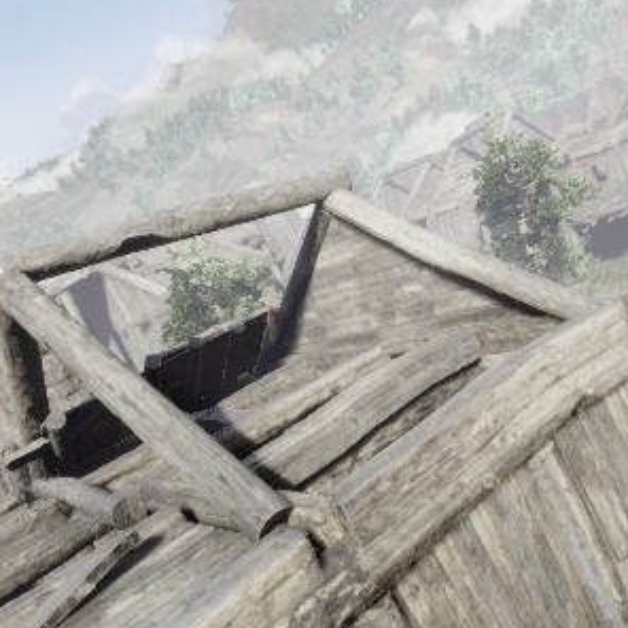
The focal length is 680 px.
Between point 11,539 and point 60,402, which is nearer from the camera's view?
point 11,539

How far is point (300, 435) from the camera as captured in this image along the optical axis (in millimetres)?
7806

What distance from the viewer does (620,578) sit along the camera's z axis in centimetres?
669

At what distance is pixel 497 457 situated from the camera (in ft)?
19.7

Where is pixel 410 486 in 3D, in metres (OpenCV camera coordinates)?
(0.82, 1.47, 5.56)

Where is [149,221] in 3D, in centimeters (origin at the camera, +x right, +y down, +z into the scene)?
(-210, -115, 973)

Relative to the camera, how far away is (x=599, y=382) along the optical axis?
689cm

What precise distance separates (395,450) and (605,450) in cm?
269

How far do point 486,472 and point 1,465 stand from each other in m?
15.0

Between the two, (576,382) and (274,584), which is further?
(576,382)

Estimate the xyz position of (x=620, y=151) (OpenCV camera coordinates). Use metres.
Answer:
(14.29, -7.48, 30.73)

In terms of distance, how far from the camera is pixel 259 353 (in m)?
14.4

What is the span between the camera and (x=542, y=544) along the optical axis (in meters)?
6.19

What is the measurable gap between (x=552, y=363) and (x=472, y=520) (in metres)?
1.94

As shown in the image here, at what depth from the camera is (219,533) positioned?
620 centimetres

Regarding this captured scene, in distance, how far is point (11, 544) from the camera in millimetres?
9980

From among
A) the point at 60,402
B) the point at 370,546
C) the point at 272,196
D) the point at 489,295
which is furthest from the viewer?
the point at 60,402

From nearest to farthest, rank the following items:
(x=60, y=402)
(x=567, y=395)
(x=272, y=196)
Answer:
(x=567, y=395) → (x=272, y=196) → (x=60, y=402)

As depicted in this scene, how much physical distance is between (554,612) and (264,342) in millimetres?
8840

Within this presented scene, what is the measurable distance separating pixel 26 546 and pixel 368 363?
18.2 feet

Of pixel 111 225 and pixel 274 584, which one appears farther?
pixel 111 225

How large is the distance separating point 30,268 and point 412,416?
197 inches

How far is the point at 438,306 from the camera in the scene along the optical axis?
984 centimetres
